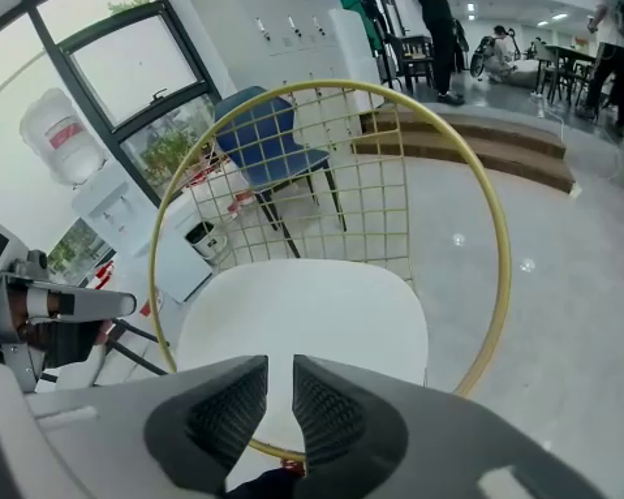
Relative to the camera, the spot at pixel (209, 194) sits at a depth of 1.10 metres.
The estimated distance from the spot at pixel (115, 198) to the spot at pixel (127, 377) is 1.01 metres.
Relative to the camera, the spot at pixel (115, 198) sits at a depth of 0.61 metres.
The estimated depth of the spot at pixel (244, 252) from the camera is 1.19 metres.
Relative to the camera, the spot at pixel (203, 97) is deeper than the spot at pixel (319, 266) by 0.92 metres.
